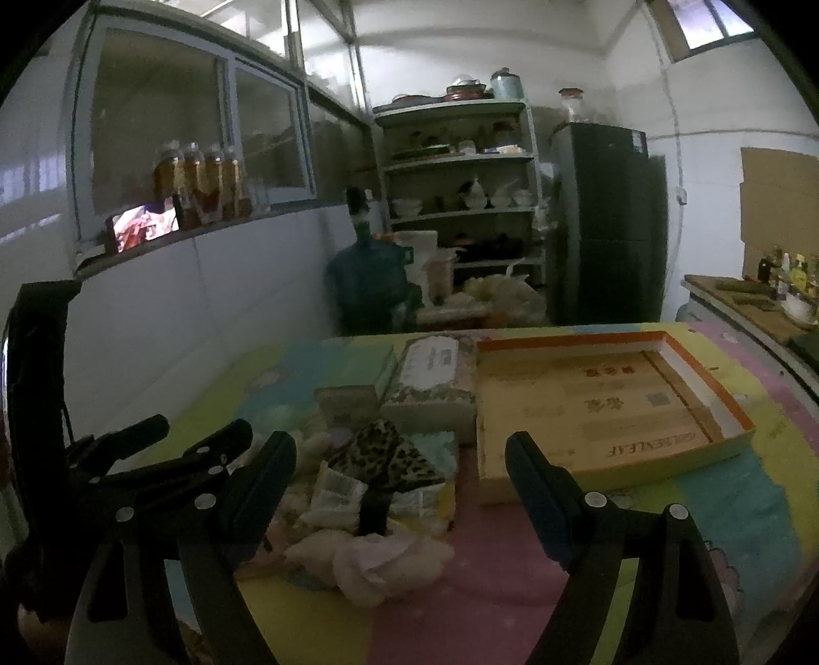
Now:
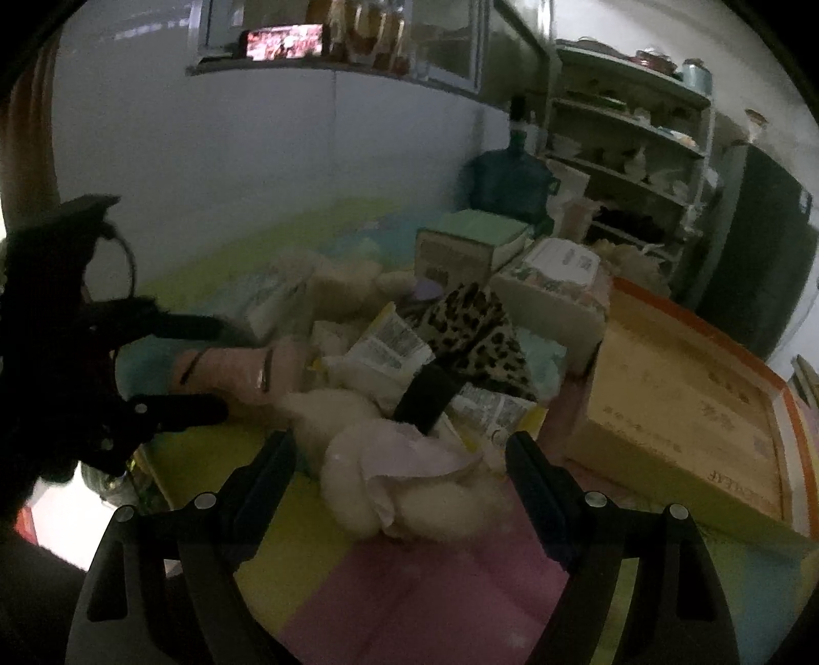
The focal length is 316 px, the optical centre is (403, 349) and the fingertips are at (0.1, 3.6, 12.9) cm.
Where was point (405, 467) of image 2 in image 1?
[379, 558]
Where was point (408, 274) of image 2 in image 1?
[322, 434]
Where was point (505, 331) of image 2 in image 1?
[404, 447]
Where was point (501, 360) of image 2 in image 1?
[409, 467]
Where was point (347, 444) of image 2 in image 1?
[342, 560]
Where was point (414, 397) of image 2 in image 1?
[366, 516]
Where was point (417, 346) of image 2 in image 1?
[353, 484]
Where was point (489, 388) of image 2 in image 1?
[409, 489]
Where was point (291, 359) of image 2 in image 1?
[275, 523]
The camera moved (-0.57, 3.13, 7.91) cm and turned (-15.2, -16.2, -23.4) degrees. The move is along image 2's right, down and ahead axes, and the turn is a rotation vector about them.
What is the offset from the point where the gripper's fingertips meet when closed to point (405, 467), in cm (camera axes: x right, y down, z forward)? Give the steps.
Match in image 1: (379, 558)
Lens distortion: too large to triangulate
Depth ≈ 10.5 cm
Right of the camera ≈ 0.1 cm
Down from the camera ≈ 4.1 cm
From the fingertips = (right, down, depth) − fingertips = (0.1, 4.1, 10.5) − (0.1, 3.6, 12.9) = (0.0, 0.5, -2.4) cm
Would the fingertips close on that exact spot? yes
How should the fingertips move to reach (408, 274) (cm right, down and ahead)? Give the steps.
Match in image 1: (322, 434)
Lens distortion: too large to triangulate
Depth ≈ 19.7 cm
Right of the camera = (x − centre x) × depth / focal length = (408 − 403) × 19.7 / 316 = 0.3 cm
Down from the camera = (y − centre y) × depth / focal length = (274 − 349) × 19.7 / 316 = -4.7 cm
From the fingertips = (right, down, depth) − fingertips = (0.3, -4.7, 19.7) − (0.1, 3.6, 12.9) = (0.2, -8.3, 6.8) cm
Would the fingertips close on that exact spot? no
